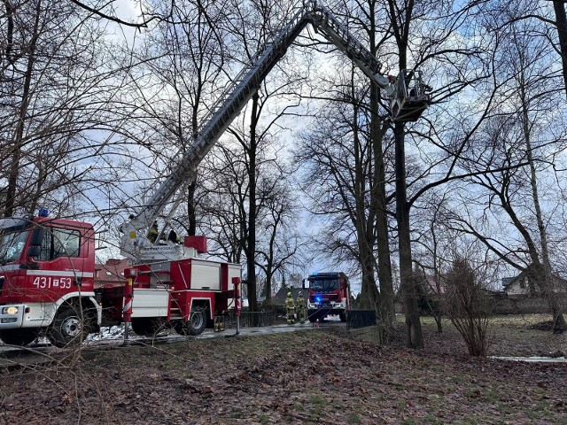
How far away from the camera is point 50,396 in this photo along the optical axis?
18.5 feet

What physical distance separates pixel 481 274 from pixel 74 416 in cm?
1194

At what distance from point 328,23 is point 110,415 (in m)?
14.2

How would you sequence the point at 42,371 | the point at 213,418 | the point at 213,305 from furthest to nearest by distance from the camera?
the point at 213,305
the point at 213,418
the point at 42,371

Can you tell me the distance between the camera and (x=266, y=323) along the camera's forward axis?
20781mm

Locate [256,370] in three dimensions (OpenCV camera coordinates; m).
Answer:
(-0.51, 2.97, 8.62)

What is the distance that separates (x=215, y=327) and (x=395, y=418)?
29.8 feet

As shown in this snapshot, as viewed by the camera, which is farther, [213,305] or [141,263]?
[213,305]

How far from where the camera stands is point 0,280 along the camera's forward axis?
6.28 meters

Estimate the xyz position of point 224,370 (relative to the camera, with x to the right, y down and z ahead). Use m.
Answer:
(-1.08, 2.91, 8.47)

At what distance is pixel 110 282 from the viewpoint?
4664 mm

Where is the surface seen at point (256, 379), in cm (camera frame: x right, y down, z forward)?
(-47, 293, 808)

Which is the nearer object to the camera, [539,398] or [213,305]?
[539,398]

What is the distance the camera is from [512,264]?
630 inches

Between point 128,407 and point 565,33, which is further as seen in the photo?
point 565,33

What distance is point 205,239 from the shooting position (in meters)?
14.0

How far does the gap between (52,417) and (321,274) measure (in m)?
20.1

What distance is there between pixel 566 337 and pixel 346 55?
1486 centimetres

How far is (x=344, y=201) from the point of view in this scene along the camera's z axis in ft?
88.1

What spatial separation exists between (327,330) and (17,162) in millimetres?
12959

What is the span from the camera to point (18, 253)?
8.12 m

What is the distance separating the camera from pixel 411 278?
1541 centimetres

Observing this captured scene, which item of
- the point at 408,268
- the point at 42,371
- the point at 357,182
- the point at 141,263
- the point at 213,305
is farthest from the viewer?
the point at 357,182
